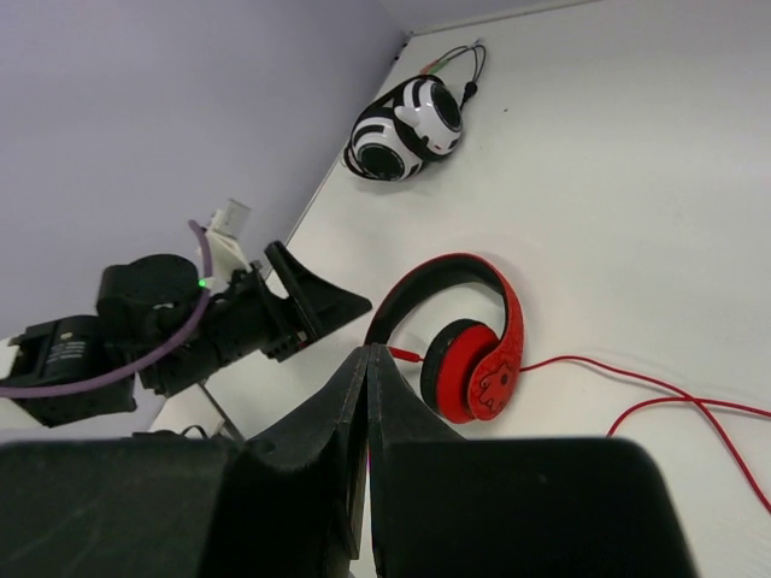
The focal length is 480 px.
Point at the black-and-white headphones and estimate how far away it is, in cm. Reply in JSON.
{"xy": [411, 127], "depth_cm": 56.4}
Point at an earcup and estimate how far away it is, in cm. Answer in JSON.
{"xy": [464, 342], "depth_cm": 38.3}
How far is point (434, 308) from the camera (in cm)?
52.6
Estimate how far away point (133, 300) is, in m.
0.33
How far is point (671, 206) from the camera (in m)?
0.40
